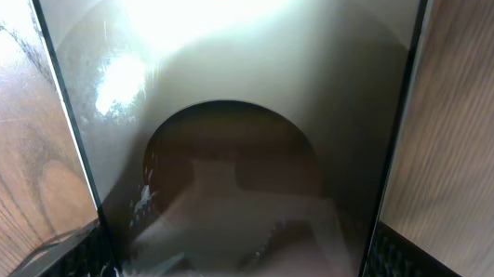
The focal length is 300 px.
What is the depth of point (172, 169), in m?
0.077
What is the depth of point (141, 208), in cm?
8.3
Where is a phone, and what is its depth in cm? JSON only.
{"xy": [234, 67], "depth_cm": 6.5}
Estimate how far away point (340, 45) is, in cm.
6.2
